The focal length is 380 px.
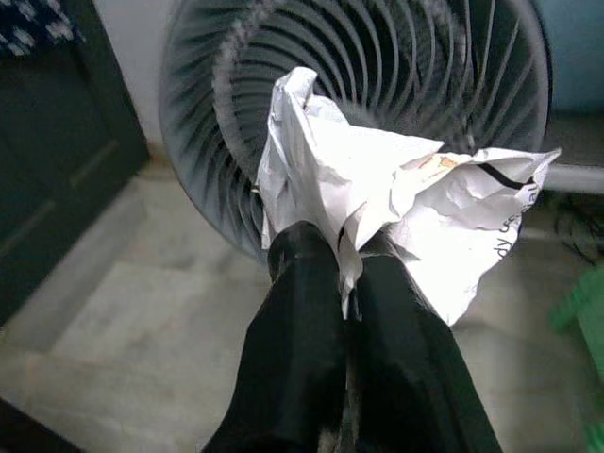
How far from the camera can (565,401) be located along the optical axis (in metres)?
0.79

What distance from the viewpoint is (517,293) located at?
0.95 m

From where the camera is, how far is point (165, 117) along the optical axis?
0.866ft

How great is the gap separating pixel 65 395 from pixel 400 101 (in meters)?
0.94

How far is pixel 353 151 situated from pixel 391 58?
193 millimetres

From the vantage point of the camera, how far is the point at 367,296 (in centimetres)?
6.3

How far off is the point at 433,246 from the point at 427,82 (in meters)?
0.18

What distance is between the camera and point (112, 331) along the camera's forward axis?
0.93m

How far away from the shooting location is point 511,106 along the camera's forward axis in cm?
24.2

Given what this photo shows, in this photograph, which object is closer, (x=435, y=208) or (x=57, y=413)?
(x=435, y=208)

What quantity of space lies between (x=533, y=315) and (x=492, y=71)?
33.83 inches

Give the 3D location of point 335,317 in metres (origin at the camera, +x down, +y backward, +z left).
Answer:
(0.015, -0.060, -0.005)

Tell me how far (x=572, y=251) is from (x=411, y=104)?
1.00 m

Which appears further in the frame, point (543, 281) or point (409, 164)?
point (543, 281)

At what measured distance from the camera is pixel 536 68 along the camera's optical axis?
21.8 cm

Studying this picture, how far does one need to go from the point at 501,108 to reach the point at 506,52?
1.32 inches

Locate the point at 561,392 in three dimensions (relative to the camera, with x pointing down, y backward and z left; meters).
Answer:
(0.354, -0.802, -0.543)

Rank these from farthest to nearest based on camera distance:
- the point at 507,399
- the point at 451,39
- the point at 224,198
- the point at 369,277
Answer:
the point at 507,399
the point at 224,198
the point at 451,39
the point at 369,277

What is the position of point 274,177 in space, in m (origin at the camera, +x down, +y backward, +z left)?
(-0.014, -0.118, 0.008)

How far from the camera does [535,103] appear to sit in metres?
0.23

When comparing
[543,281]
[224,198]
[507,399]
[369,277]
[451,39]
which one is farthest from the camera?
[543,281]

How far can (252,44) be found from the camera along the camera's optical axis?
256 mm

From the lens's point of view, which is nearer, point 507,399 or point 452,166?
point 452,166
